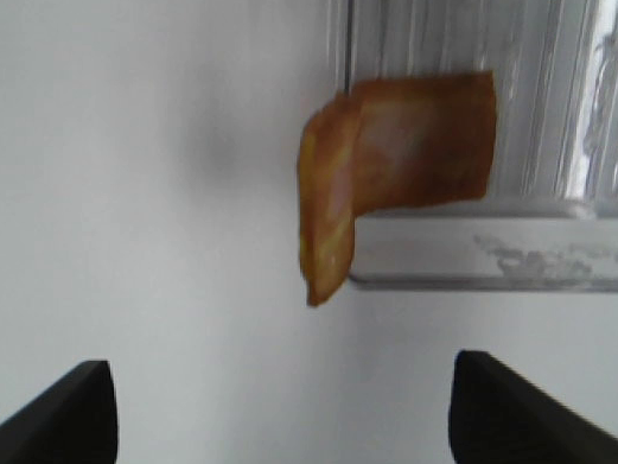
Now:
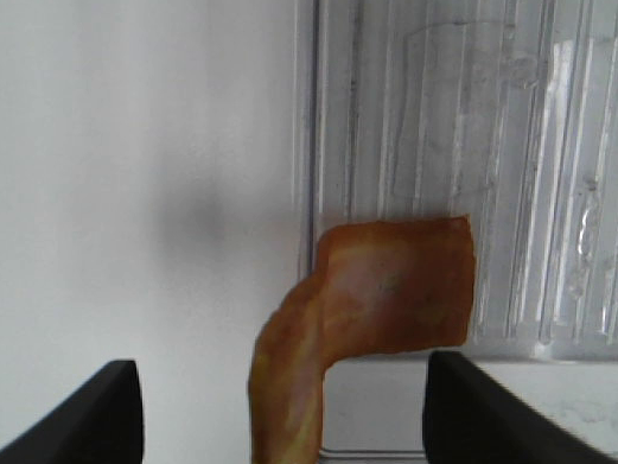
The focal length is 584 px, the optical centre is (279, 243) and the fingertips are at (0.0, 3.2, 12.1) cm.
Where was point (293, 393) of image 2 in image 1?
[333, 189]
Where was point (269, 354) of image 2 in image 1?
[316, 136]
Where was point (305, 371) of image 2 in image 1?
[342, 179]
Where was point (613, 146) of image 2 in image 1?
out of view
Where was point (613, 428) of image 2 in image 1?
[616, 262]
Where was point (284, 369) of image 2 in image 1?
[326, 164]
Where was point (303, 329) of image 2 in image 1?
[341, 138]
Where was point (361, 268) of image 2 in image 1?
[390, 123]
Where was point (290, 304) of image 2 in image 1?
[332, 106]
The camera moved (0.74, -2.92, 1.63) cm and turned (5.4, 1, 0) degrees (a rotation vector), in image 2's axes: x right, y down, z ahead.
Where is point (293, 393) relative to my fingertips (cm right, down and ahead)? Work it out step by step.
In image 1: (333, 189)
Lens distortion: small
With the camera's turn undone = (333, 189) rotated by (-5.4, -1, 0) degrees = (323, 244)
Parallax in y = 244 - 393 = -149 px
Pixels from centre = 244 - 243 = 1 px
Depth = (focal length * move down - pixels from centre * move ahead) / parallax = (584 * (-2.92) - 1 * 1.63) / (-149) = (-1705.28 - 1.63) / (-149) = -1706.91 / (-149) = 11.5 cm
Right of the camera = (x - centre x) * depth / focal length = (293 - 279) * 11.5 / 584 = 0.3 cm
Down from the camera = (y - centre y) * depth / focal length = (393 - 243) * 11.5 / 584 = 3.0 cm
Offset = (right, down, depth) - fingertips = (0.3, 3.0, 11.5) - (0.0, 3.2, 12.1) = (0.3, -0.2, -0.6) cm
Between the fingers? yes
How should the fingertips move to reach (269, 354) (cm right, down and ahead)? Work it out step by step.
In image 1: (316, 136)
Lens distortion: small
With the camera's turn undone = (316, 136) rotated by (-5.4, -1, 0) degrees = (305, 192)
Parallax in y = 192 - 354 = -162 px
Pixels from centre = 192 - 243 = -51 px
Depth = (focal length * move down - pixels from centre * move ahead) / parallax = (584 * (-2.92) - (-51) * 1.63) / (-162) = (-1705.28 - (-83.13)) / (-162) = -1622.15 / (-162) = 10.0 cm
Right of the camera = (x - centre x) * depth / focal length = (269 - 279) * 10.0 / 584 = -0.2 cm
Down from the camera = (y - centre y) * depth / focal length = (354 - 243) * 10.0 / 584 = 1.9 cm
Offset = (right, down, depth) - fingertips = (-0.2, 1.9, 10.0) - (0.0, 3.2, 12.1) = (-0.2, -1.3, -2.1) cm
Between the fingers? no
